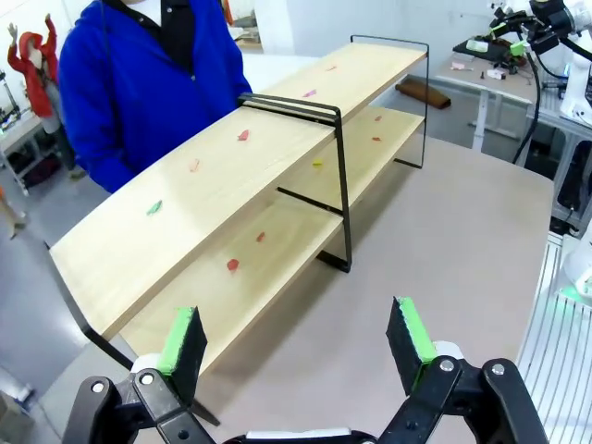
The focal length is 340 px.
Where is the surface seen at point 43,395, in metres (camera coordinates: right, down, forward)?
(-1.337, 0.892, 1.252)

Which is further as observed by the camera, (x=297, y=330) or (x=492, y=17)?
(x=492, y=17)

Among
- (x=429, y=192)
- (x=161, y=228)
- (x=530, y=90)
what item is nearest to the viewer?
(x=161, y=228)

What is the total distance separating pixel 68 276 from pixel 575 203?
2425 mm

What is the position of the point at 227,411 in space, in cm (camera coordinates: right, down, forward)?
(-12.1, 32.2, 51.9)

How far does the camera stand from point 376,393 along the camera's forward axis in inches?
20.05

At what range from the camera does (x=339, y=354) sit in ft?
1.871

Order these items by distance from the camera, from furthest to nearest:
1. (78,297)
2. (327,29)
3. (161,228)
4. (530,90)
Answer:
1. (327,29)
2. (530,90)
3. (161,228)
4. (78,297)

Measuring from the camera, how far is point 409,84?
3066 millimetres

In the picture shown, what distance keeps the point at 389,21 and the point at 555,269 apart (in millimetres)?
3154

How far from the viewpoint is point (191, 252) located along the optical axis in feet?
1.092

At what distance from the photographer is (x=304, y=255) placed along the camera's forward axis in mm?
535

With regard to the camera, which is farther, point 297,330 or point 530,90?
point 530,90

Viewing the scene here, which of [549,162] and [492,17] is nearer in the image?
[549,162]

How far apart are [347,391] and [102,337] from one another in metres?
0.408

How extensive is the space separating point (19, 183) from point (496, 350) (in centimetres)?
393.0

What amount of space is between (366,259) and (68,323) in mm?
1766

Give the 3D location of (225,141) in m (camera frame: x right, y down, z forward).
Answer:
(-0.104, -0.126, 0.474)

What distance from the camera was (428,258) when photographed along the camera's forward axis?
687 millimetres

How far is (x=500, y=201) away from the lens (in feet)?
2.522

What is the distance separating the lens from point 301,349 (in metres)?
0.589

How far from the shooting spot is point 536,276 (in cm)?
60.1

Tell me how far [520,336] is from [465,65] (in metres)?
1.729
